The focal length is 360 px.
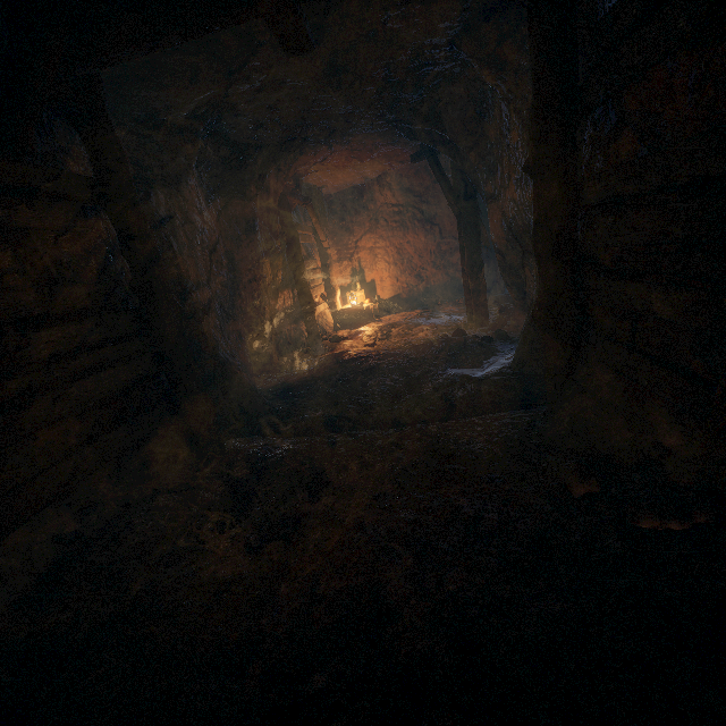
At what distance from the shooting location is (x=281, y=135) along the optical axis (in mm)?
6453

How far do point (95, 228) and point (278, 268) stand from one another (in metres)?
5.01

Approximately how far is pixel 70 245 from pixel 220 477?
2819mm

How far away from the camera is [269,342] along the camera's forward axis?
8.66m

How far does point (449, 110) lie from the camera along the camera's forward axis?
248 inches

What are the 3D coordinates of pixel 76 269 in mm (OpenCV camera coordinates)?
(-2867, -937, 3633)

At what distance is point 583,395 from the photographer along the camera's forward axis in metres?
3.33

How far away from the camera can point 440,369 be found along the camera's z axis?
6.39m

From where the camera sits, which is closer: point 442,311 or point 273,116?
point 273,116

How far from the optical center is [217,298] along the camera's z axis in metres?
6.25

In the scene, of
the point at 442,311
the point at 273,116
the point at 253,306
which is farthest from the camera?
the point at 442,311

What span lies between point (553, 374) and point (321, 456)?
104 inches

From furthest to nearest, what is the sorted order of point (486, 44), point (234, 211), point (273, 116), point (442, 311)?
1. point (442, 311)
2. point (234, 211)
3. point (273, 116)
4. point (486, 44)

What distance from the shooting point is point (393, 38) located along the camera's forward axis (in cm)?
435

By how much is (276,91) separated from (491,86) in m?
2.96

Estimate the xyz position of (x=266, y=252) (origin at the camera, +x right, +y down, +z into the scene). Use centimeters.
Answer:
(-220, -250, 822)

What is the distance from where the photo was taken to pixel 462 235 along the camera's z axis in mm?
8281

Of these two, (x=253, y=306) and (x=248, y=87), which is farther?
(x=253, y=306)

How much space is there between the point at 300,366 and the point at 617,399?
21.7 feet

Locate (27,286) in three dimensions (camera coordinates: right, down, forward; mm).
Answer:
(-2954, -675, 3199)

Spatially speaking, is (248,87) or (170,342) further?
(248,87)

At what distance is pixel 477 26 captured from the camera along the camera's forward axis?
441 cm

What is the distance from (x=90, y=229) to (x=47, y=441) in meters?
2.00
